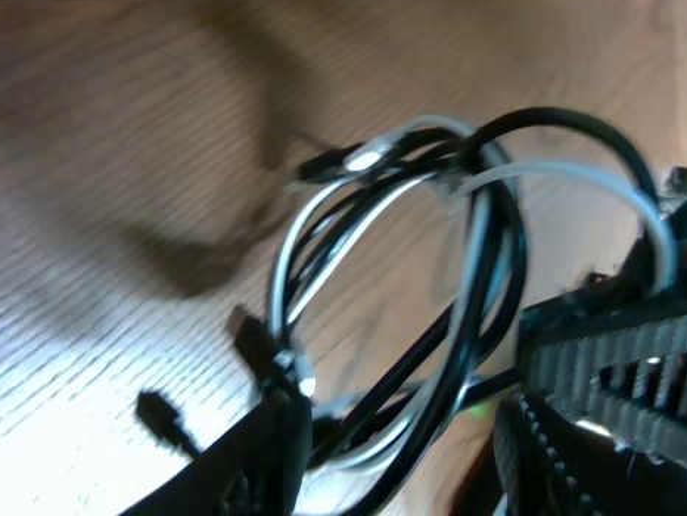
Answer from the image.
The lateral offset of the black plug seen at column 157, row 412 from the gripper fingertips is 9.7 cm left.
In camera coordinates, the black plug seen at column 157, row 412 has a depth of 18.8 cm.
